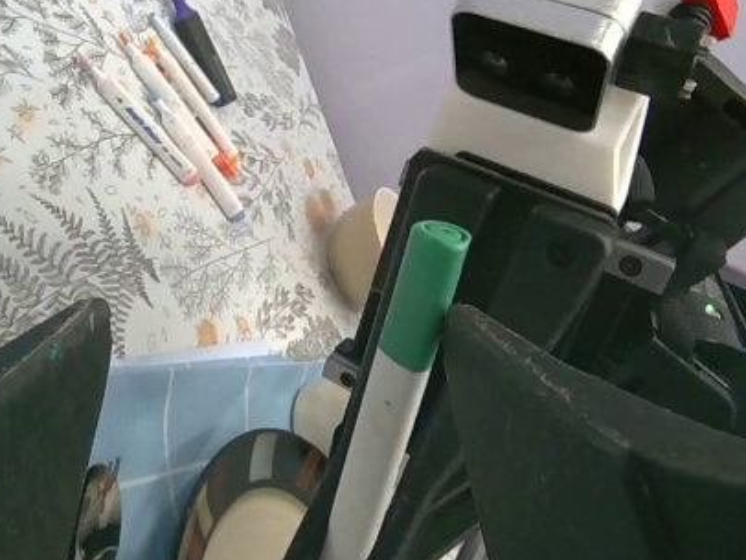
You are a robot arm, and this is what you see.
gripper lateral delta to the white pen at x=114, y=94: Left by 10.3 centimetres.
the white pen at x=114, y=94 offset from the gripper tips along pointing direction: 26.5 centimetres.
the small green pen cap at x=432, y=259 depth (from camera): 14.4 centimetres.
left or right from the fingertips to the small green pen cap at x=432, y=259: Right.
